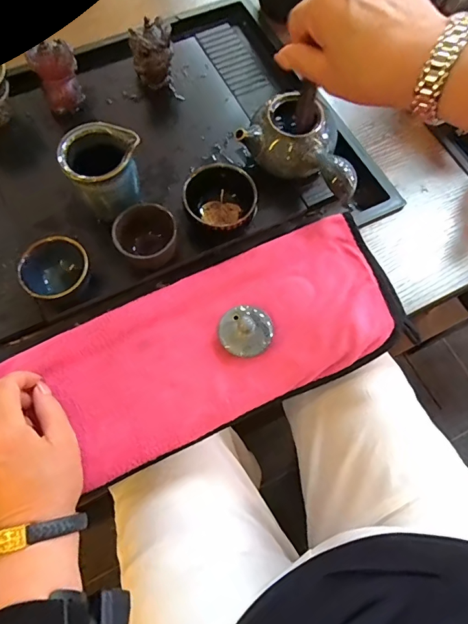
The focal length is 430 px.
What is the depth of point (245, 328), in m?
0.376
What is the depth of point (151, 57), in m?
0.487
